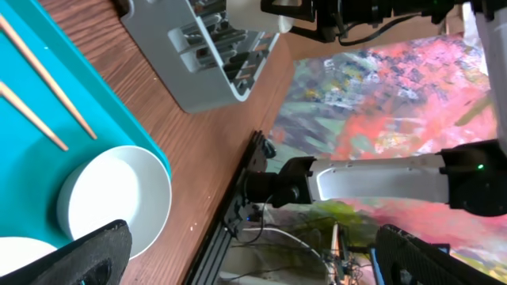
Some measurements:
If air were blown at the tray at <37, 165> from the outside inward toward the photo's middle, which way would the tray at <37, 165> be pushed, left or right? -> Right
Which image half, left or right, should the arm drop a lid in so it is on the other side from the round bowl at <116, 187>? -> Right
